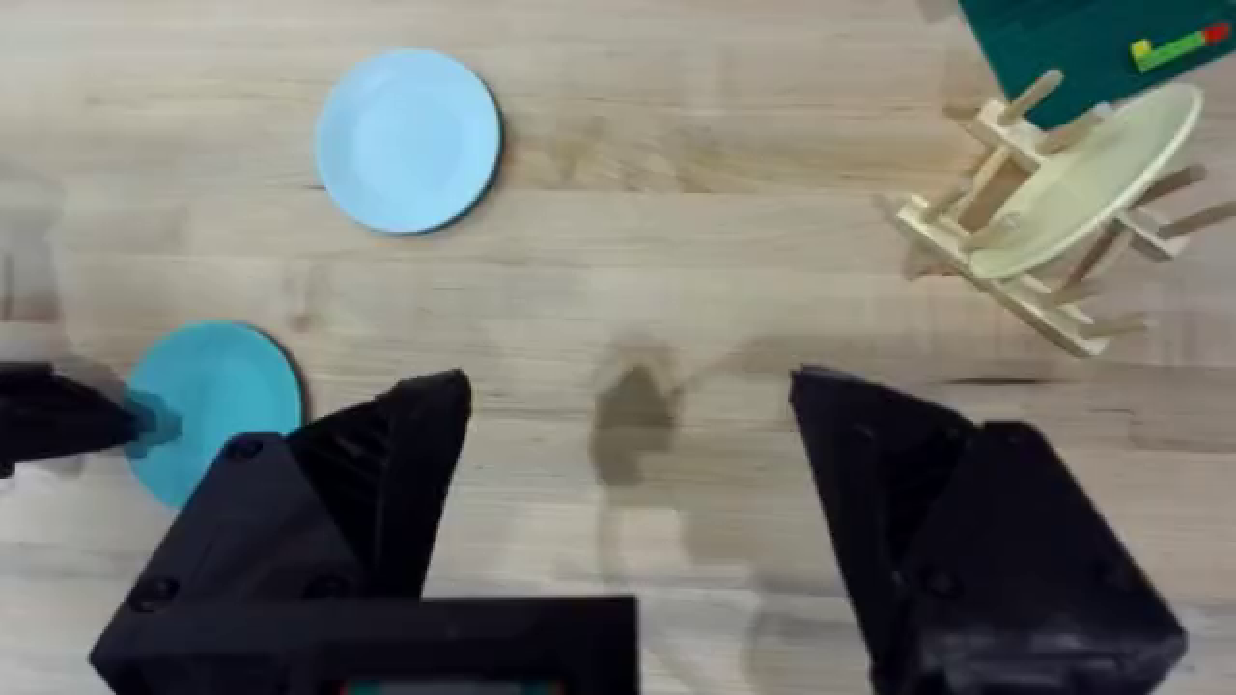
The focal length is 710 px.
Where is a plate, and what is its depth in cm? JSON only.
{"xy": [410, 124], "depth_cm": 43.1}
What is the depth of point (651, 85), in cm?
42.1
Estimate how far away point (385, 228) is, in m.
0.42
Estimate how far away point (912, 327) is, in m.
0.39
